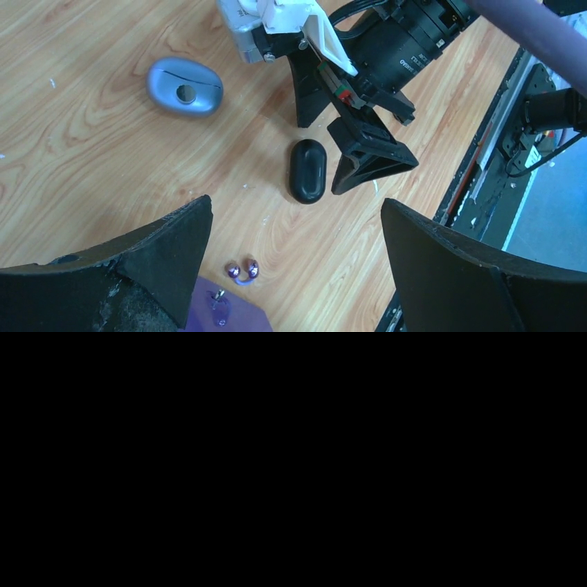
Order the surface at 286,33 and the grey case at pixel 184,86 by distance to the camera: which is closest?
The surface at 286,33, it seems.

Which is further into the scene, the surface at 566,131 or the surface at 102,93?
Probably the surface at 566,131.

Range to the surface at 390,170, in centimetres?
It's about 25.1 cm away.

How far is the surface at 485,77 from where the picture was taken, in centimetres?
Maybe 47.0 cm.

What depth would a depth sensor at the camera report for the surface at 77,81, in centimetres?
I'd estimate 23.8 cm.

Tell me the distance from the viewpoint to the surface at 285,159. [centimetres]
Its depth is about 31.5 cm.

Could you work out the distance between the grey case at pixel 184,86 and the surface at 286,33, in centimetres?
Just about 13.0 cm.

